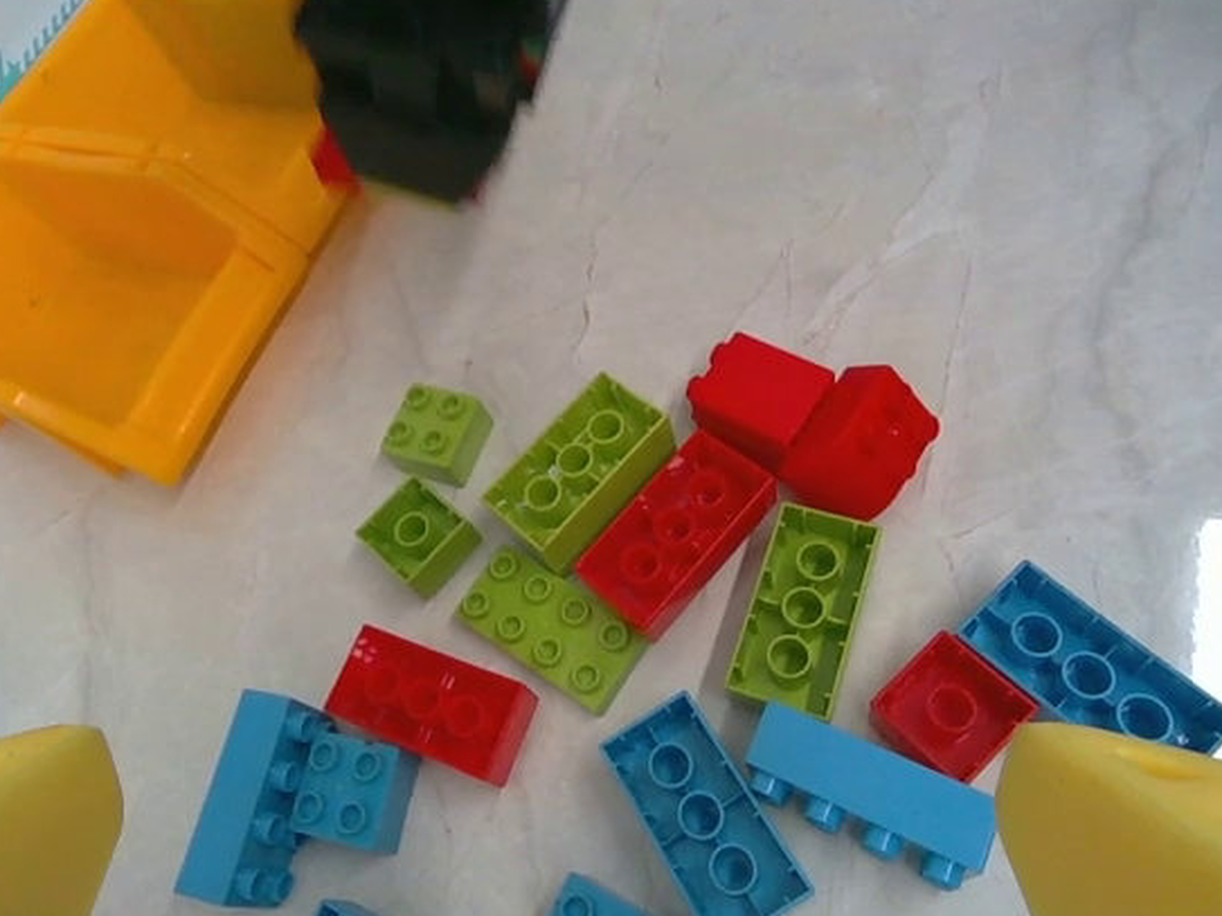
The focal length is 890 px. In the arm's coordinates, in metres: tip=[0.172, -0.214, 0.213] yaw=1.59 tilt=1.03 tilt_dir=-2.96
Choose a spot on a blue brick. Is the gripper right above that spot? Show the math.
Blue brick: pixel (734, 869)
Spot straight below the gripper: (734, 898)
Offset right in the picture ≈ 0.001 m
Offset up in the picture ≈ 0.007 m
Picture right, in the arm's axes = (cos(yaw), sin(yaw)) = (cos(1.59), sin(1.59)) = (-0.019, 1.000)
Picture up, in the arm's axes = (-sin(yaw), cos(yaw)) = (-1.000, -0.019)
Move = offset right × picture right + offset up × picture up = 0.001 × (-0.019, 1.000) + 0.007 × (-1.000, -0.019) = (-0.007, 0.001) m
New position = tip + move = (0.172, -0.214) + (-0.007, 0.001) = (0.165, -0.213) m
Distance to move = √((-0.007)² + 0.001²) = 0.007 m
Lined up (within 0.02 m)? 0.007 < 0.02, so yes
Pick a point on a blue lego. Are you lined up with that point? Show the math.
Blue lego: pixel (845, 775)
Spot straight below the gripper: (734, 898)
Offset right in the picture ≈ 0.035 m
Offset up in the picture ≈ 0.027 m
Picture right, in the arm's axes = (cos(yaw), sin(yaw)) = (cos(1.59), sin(1.59)) = (-0.019, 1.000)
Picture up, in the arm's axes = (-sin(yaw), cos(yaw)) = (-1.000, -0.019)
Move = offset right × picture right + offset up × picture up = 0.035 × (-0.019, 1.000) + 0.027 × (-1.000, -0.019) = (-0.028, 0.034) m
New position = tip + move = (0.172, -0.214) + (-0.028, 0.034) = (0.144, -0.180) m
Distance to move = √((-0.028)² + 0.034²) = 0.044 m
Lined up (within 0.02 m)? 0.044 ≥ 0.02, so no
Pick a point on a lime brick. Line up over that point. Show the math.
Lime brick: pixel (520, 606)
Spot straight below the gripper: (734, 898)
Offset right in the picture ≈ -0.063 m
Offset up in the picture ≈ 0.093 m
Picture right, in the arm's axes = (cos(yaw), sin(yaw)) = (cos(1.59), sin(1.59)) = (-0.019, 1.000)
Picture up, in the arm's axes = (-sin(yaw), cos(yaw)) = (-1.000, -0.019)
Move = offset right × picture right + offset up × picture up = -0.063 × (-0.019, 1.000) + 0.093 × (-1.000, -0.019) = (-0.092, -0.065) m
New position = tip + move = (0.172, -0.214) + (-0.092, -0.065) = (0.080, -0.279) m
Distance to move = √((-0.092)² + (-0.065)²) = 0.113 m
Already lined up (within 0.02 m)? 0.113 ≥ 0.02, so no
